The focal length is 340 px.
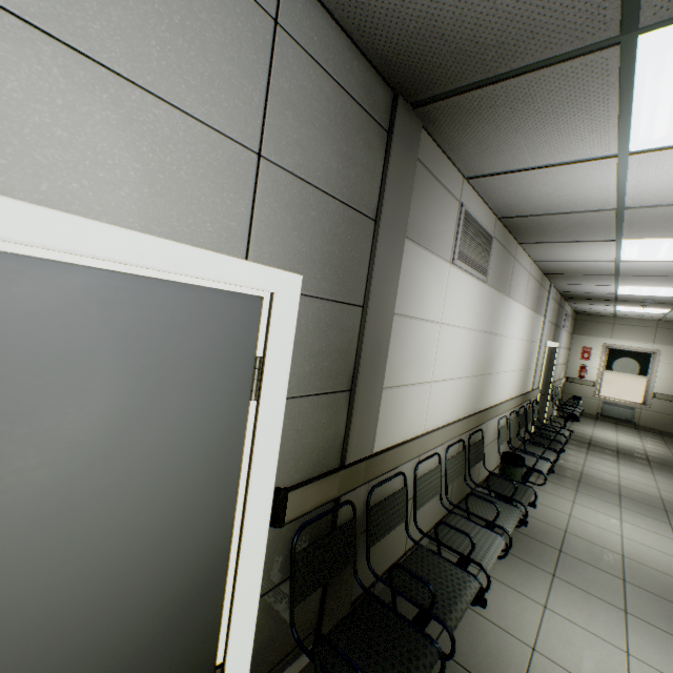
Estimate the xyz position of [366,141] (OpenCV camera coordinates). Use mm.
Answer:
(156, -1013, 1747)

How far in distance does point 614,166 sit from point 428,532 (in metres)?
3.34

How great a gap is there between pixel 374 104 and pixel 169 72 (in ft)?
3.63

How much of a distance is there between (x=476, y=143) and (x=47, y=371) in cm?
254

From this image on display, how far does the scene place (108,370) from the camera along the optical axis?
3.23 ft

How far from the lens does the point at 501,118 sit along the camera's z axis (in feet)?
6.32

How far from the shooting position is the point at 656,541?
12.8 ft

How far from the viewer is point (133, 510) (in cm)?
109

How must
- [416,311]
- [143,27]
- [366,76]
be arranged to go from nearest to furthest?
[143,27]
[366,76]
[416,311]

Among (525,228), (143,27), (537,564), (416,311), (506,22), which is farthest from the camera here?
(525,228)

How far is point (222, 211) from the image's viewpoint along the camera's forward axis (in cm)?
120

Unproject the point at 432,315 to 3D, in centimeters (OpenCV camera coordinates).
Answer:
(76, -16, 267)

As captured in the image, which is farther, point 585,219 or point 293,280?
point 585,219

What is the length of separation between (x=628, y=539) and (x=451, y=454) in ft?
7.88

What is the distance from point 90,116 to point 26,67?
134 millimetres

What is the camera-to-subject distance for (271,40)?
49.3 inches

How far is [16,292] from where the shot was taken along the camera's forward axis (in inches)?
31.9

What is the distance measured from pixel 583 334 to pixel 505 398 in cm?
833

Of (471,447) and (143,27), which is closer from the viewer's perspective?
(143,27)

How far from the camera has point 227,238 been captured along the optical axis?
48.4 inches

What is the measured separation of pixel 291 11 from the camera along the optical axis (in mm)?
1299

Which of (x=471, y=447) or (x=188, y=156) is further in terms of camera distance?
(x=471, y=447)

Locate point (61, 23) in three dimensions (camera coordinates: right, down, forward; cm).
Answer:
(-67, -76, 82)
